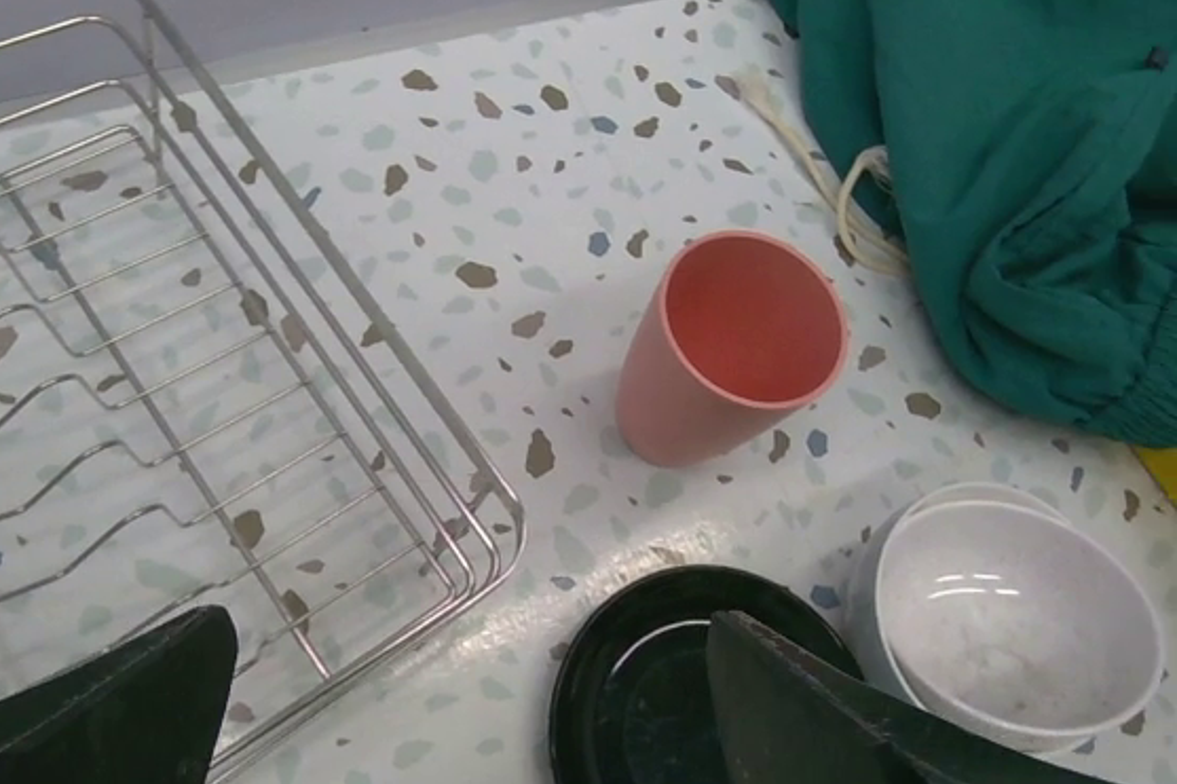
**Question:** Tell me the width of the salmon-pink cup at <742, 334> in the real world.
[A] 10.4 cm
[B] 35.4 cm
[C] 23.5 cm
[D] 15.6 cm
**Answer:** A

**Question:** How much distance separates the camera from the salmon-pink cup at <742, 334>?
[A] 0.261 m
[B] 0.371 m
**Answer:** B

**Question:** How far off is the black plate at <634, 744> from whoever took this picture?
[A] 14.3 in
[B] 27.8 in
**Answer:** A

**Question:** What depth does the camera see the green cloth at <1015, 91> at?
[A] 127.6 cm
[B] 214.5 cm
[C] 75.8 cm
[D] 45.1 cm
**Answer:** D

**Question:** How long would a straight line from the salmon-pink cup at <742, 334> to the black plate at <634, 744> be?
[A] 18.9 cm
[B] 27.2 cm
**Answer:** A

